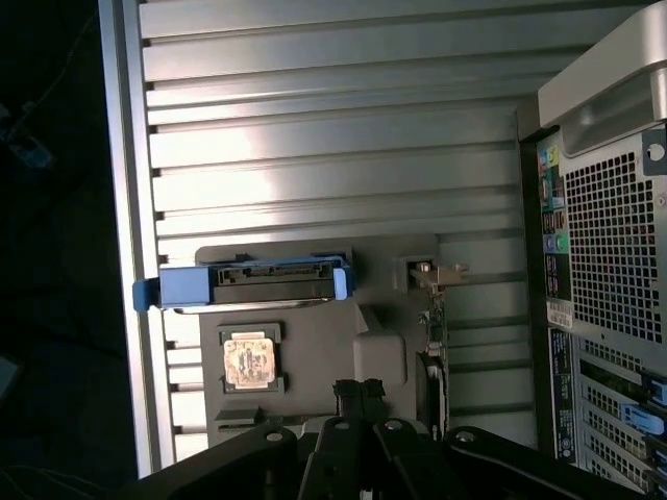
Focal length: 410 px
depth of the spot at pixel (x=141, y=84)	37 centimetres
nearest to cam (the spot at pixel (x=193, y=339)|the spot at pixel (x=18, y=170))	The spot at pixel (x=193, y=339)
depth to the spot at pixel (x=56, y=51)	121 centimetres
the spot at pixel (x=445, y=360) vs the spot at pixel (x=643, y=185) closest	The spot at pixel (x=643, y=185)
